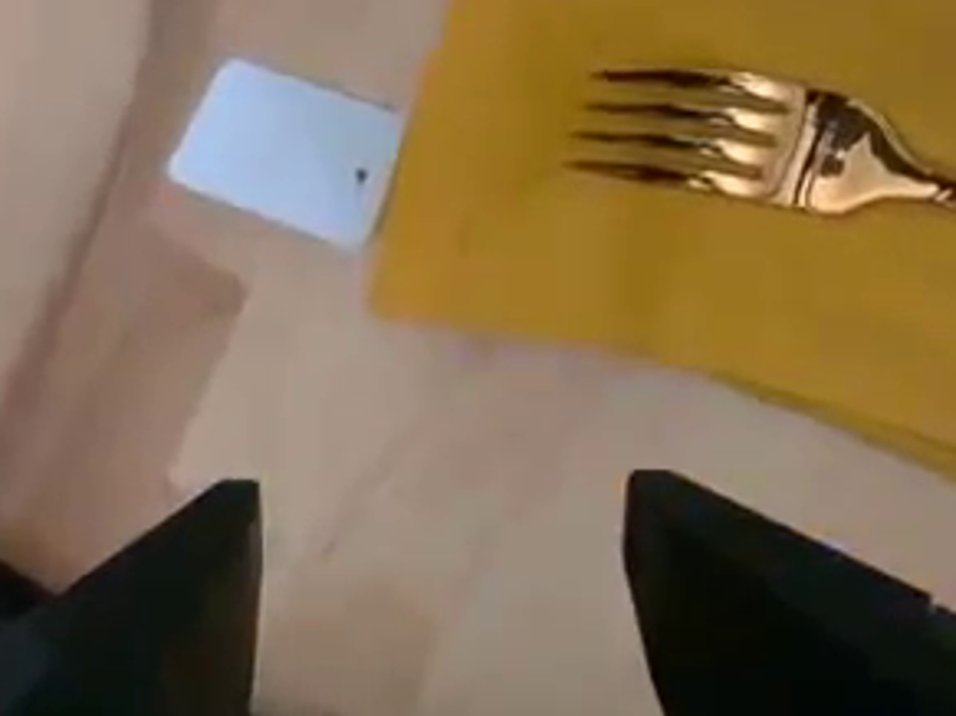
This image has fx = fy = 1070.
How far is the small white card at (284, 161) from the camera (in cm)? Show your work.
True size ≈ 3.5 cm
Edges: (265, 214), (313, 82)
Size in the image = √((313 - 265)² + (214 - 82)²) = 140 px
Depth = focal length × true size / size in the image = 1070 × 3.5 / 140 = 26.8 cm
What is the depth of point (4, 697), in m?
0.061
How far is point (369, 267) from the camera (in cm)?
26.4
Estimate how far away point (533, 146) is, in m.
0.217
